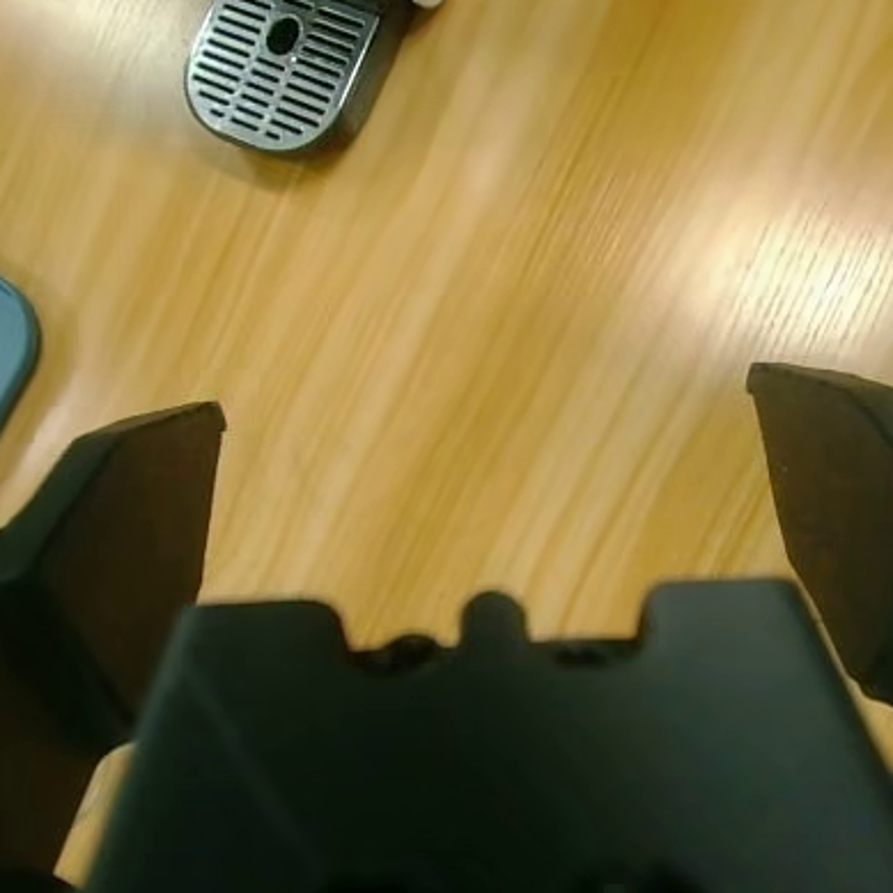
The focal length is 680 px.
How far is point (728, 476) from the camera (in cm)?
29.4
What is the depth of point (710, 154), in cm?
30.1
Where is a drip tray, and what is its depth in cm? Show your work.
Location: (278, 67)
Opposite edges: (195, 41), (371, 100)
Size in pixels = sqrt((371 - 195)^2 + (100 - 41)^2) = 186 px
Real size ≈ 8.8 cm
Distance = focal length * real size / size in pixels = 680 * 8.8 / 186 = 32.2 cm
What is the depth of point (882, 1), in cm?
29.2
